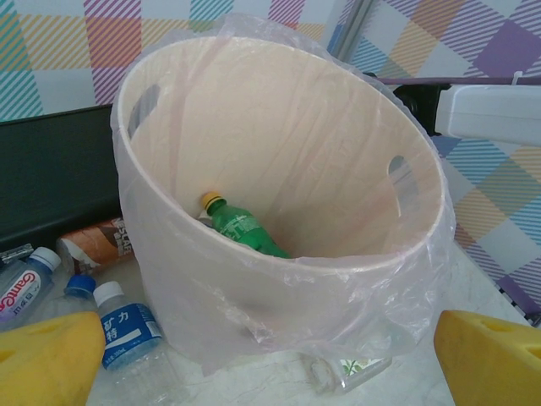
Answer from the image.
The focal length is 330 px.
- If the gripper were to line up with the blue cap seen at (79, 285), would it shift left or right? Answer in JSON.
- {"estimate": "left"}
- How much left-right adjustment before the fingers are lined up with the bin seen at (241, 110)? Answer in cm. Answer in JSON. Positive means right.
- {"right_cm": -3}
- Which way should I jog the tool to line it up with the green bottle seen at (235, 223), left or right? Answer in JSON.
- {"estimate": "left"}
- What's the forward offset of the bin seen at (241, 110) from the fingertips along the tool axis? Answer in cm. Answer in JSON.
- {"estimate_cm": 33}
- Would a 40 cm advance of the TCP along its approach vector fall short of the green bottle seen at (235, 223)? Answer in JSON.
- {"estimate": false}
